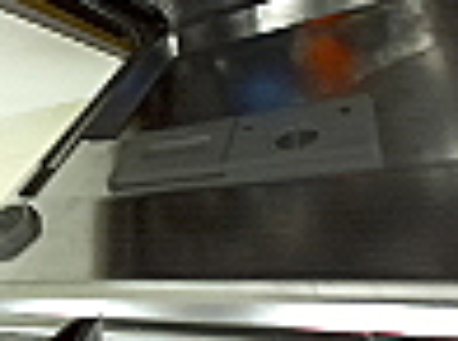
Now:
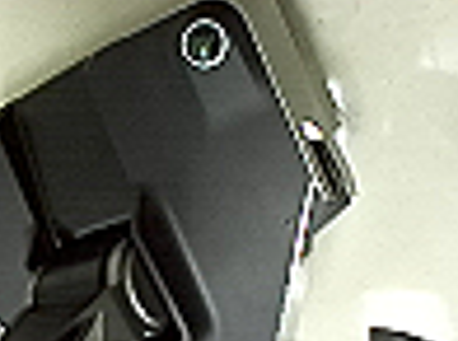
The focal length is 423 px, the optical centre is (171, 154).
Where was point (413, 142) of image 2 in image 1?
out of view
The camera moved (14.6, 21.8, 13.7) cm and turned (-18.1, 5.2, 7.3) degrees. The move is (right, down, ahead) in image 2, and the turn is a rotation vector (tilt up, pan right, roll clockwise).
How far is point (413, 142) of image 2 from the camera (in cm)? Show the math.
Match in image 1: out of view, so can't triangulate
Depth ~ 73.0 cm
